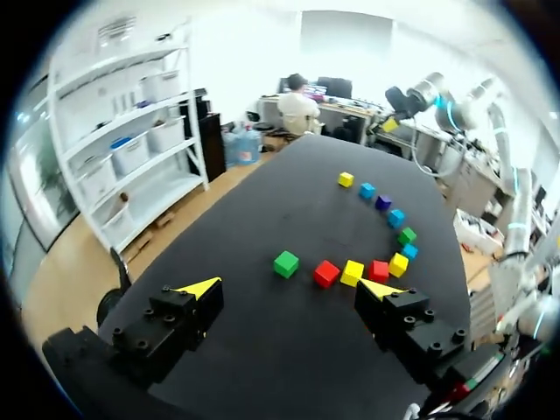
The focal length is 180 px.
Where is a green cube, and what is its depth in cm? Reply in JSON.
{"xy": [286, 262], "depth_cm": 29.6}
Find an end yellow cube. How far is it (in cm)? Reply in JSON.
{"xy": [346, 178], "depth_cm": 51.6}
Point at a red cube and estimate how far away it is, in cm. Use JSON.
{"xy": [325, 273], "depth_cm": 28.3}
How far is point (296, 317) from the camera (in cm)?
25.2
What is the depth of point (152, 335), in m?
0.042
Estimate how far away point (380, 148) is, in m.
2.270
